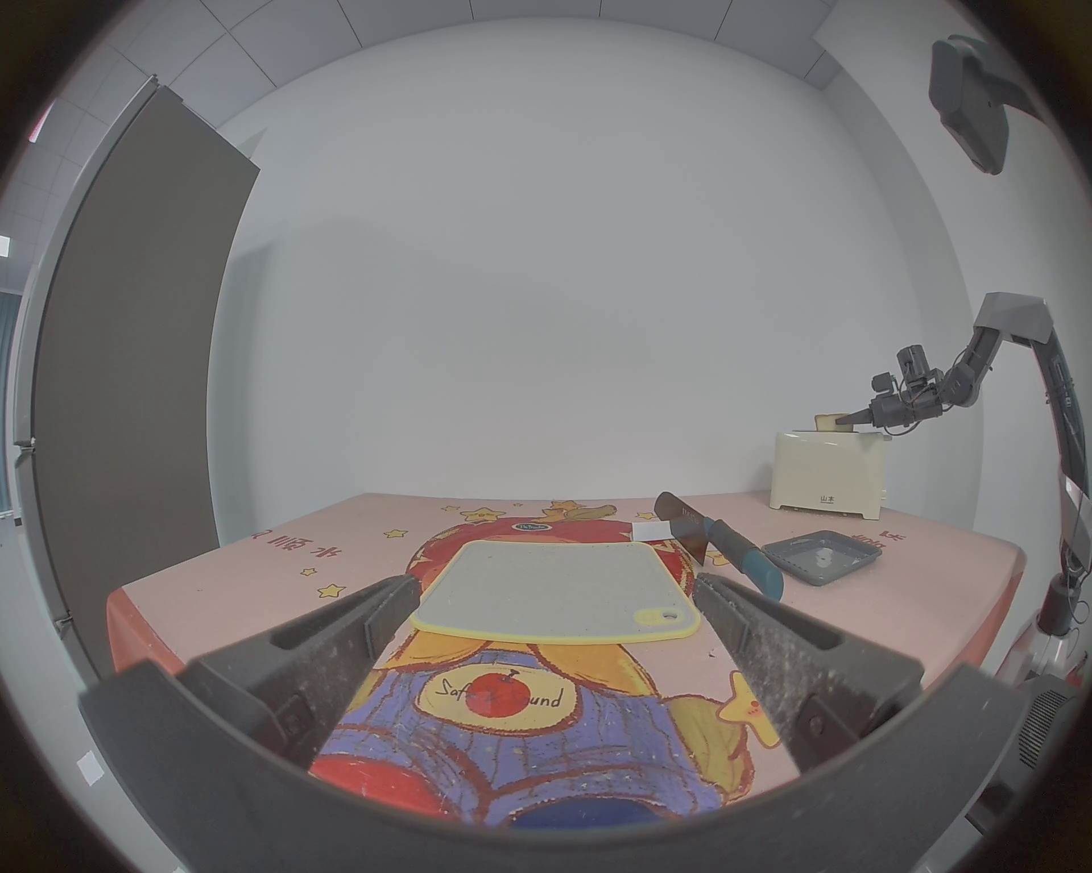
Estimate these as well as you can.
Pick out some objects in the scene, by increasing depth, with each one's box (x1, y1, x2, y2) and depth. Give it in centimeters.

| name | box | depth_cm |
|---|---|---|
| white cutting board | [411, 540, 701, 645] | 27.7 |
| knife with teal handle | [654, 492, 784, 601] | 33.1 |

